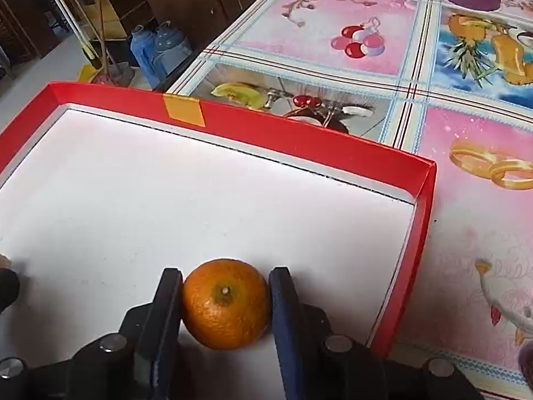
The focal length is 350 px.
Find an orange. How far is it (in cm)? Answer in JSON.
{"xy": [225, 294], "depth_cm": 10.6}
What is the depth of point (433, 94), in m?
0.17
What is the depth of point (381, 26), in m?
0.23
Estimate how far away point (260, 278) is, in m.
0.12
